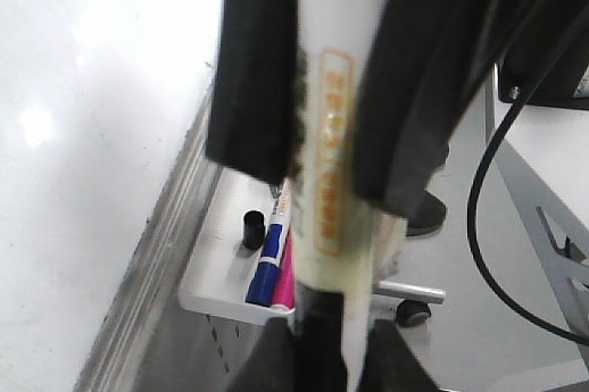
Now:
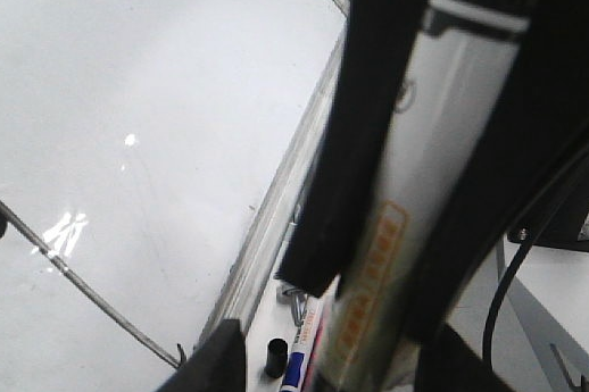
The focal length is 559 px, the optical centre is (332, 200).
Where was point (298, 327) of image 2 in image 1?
[276, 199]
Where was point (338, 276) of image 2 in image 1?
moved
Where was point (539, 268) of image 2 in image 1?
[531, 129]
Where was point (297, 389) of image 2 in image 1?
[276, 260]
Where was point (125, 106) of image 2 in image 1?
out of view
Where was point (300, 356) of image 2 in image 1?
[278, 227]
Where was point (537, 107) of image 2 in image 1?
moved
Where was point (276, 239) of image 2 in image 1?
hidden
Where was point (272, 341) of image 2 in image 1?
[247, 213]
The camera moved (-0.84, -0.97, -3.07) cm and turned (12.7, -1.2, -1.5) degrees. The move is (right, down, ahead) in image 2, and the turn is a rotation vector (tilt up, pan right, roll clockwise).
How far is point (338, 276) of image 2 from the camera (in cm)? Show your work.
In image 1: it moved, so can't triangulate
Depth ≈ 11.0 cm
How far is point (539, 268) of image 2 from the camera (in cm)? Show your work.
In image 1: (531, 129)
Lens distortion: small
Without the rotation = (531, 129) rotated by (-12.7, 1.2, 1.5) degrees = (544, 259)
Shift in y = 259 − 268 = -9 px, too small to triangulate
Depth ≈ 44.1 cm
